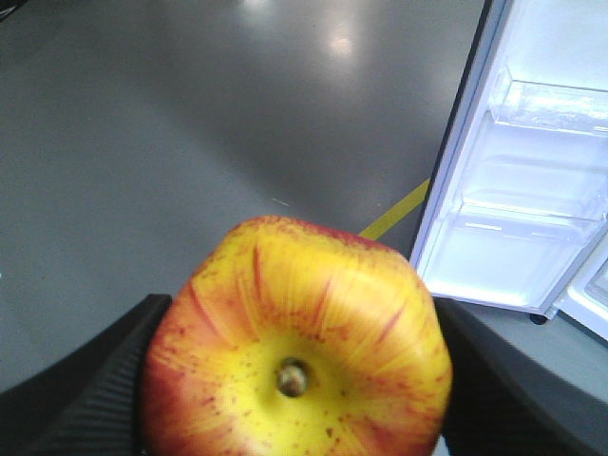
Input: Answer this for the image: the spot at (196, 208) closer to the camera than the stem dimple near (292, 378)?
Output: no
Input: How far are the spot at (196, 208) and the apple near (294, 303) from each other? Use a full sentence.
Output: As the crow flies, the spot at (196, 208) to the apple near (294, 303) is 153 centimetres.
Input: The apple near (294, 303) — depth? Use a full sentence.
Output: The depth at the apple near (294, 303) is 10 centimetres.
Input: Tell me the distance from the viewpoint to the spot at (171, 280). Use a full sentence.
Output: The spot at (171, 280) lies at roughly 138 centimetres from the camera.
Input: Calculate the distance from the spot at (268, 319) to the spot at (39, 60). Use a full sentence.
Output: In the real scene, the spot at (268, 319) and the spot at (39, 60) are separated by 256 centimetres, point to point.
